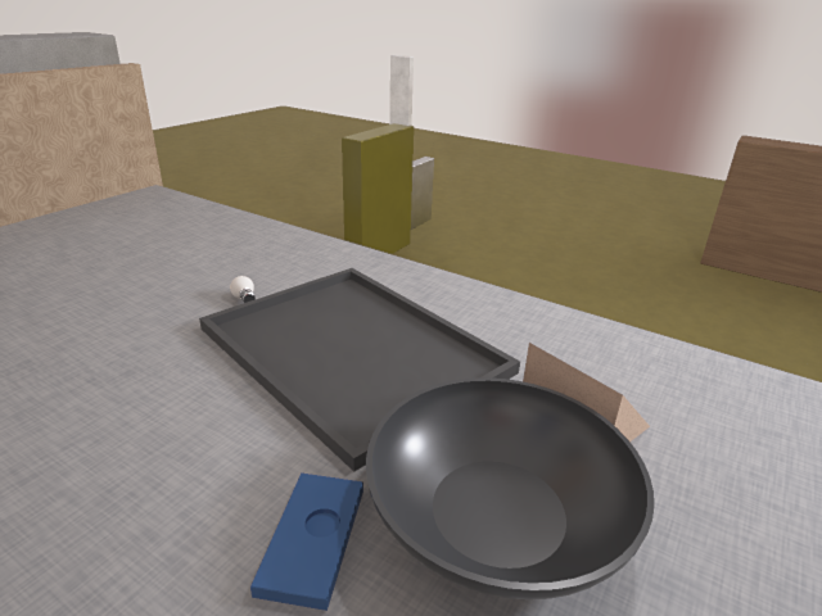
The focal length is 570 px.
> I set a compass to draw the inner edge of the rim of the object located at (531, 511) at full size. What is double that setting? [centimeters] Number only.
16.9
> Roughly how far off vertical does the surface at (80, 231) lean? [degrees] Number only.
90
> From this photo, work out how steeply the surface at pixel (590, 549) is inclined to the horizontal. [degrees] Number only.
36
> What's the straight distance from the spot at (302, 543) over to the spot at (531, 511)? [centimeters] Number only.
15.1
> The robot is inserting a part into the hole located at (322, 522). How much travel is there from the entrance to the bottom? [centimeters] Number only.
0.4
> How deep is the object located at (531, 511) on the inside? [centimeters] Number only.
4.4
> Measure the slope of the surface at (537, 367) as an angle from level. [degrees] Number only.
90
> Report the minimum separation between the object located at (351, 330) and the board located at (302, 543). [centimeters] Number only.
1.7
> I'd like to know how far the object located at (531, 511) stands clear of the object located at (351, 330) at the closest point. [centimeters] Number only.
1.7
